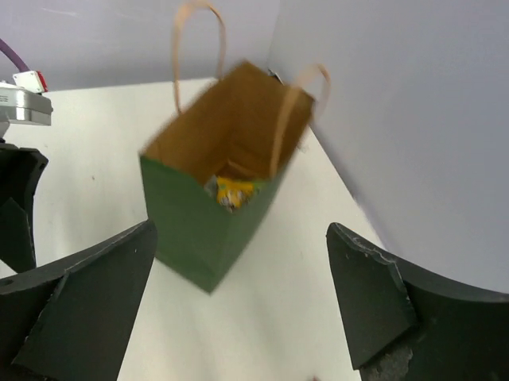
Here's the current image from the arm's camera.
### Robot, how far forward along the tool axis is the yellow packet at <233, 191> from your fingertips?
Approximately 27.3 centimetres.

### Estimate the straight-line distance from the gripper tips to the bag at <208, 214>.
roughly 16.7 centimetres

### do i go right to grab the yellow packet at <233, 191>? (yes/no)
no

